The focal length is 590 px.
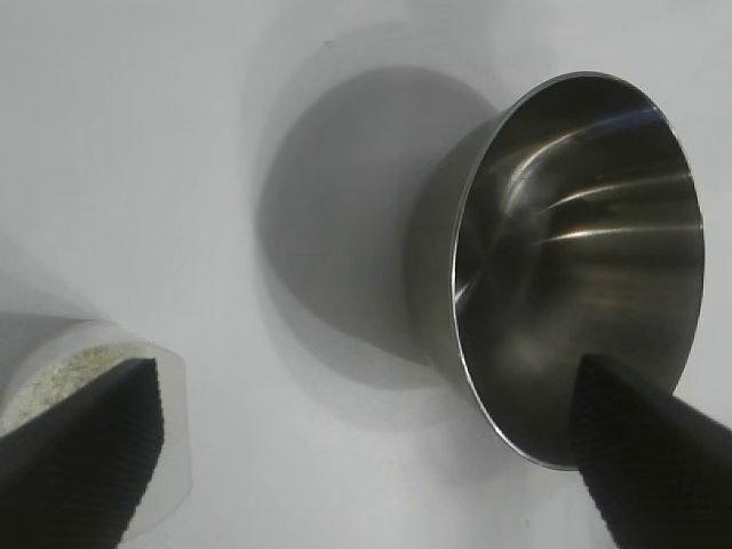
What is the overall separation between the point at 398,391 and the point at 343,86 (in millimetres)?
192

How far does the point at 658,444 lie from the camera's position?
0.092 metres

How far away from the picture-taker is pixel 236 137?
0.317 m

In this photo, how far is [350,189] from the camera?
355mm

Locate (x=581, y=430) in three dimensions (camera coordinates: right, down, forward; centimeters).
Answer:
(4.2, 3.5, 12.0)

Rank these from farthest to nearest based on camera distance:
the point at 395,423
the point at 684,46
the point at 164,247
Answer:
the point at 684,46, the point at 395,423, the point at 164,247

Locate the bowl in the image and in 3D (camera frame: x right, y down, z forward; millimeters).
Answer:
(577, 262), at (128, 2, 374)

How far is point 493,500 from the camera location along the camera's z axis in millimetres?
422

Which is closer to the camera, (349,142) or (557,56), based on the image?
(349,142)

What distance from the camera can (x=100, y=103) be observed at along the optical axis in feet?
0.921

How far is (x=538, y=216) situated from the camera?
0.376 metres

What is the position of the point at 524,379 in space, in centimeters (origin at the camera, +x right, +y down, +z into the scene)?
(9.2, 7.3, 36.2)

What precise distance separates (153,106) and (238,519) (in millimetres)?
222

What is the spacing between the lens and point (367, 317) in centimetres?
36.2

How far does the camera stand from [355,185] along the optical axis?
357 millimetres

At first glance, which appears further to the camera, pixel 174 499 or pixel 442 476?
pixel 442 476

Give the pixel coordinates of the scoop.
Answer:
[172,434]

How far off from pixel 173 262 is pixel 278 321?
0.219ft

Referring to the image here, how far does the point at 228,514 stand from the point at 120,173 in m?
0.187
